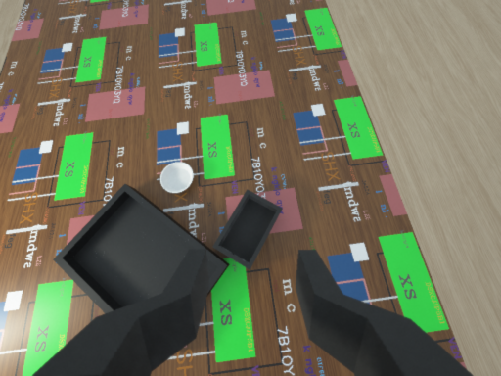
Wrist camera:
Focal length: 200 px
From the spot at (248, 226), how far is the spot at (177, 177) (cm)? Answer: 14.2
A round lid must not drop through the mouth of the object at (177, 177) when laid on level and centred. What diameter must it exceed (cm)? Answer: 4.9
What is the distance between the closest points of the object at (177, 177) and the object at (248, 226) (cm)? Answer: 8.4
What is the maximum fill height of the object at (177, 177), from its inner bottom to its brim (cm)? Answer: 1.0
